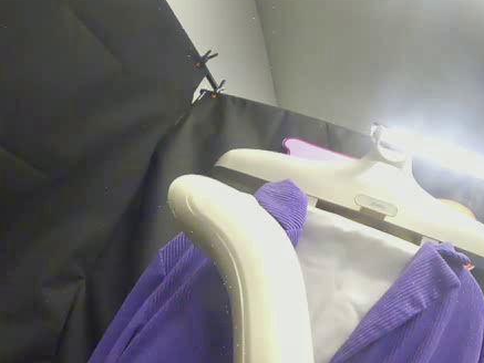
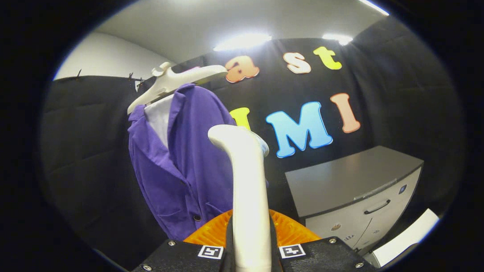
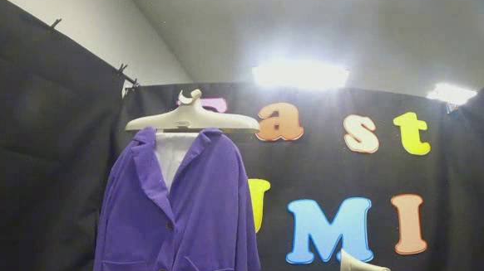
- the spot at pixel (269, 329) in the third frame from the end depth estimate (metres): 0.111
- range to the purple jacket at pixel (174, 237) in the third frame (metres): 0.512
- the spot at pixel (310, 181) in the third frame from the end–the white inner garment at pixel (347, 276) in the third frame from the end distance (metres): 0.134
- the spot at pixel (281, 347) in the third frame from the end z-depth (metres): 0.105
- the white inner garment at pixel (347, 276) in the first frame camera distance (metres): 0.317
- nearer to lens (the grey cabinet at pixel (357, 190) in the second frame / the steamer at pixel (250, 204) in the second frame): steamer
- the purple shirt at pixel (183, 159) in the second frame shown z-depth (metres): 0.321
